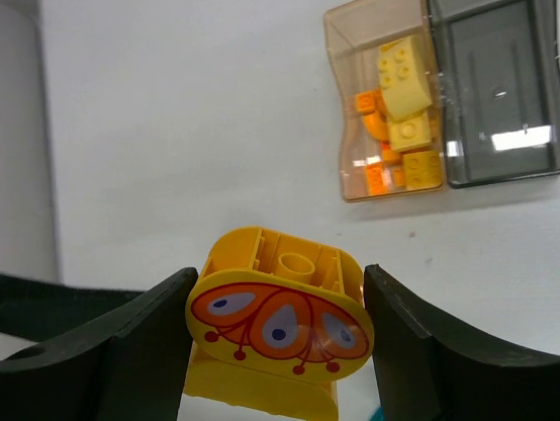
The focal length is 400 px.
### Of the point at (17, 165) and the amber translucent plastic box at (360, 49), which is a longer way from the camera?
the point at (17, 165)

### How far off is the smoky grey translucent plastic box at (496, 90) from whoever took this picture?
approximately 0.321 m

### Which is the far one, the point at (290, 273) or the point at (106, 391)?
the point at (290, 273)

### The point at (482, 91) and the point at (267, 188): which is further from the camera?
the point at (267, 188)

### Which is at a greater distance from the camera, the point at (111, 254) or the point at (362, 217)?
the point at (111, 254)

